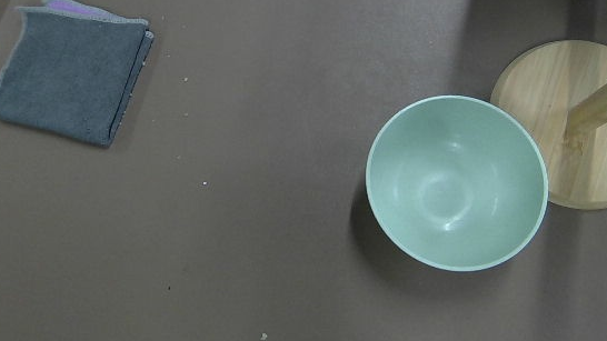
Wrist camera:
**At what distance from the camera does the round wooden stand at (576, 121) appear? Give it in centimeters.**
Looks like 42.5 cm.

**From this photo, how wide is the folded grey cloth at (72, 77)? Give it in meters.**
0.126 m

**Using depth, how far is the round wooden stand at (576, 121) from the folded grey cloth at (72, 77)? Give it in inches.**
Roughly 17.7 in in a straight line.

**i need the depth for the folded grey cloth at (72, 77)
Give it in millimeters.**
Depth: 483 mm.

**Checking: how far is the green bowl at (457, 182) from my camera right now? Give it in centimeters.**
Around 43.3 cm.

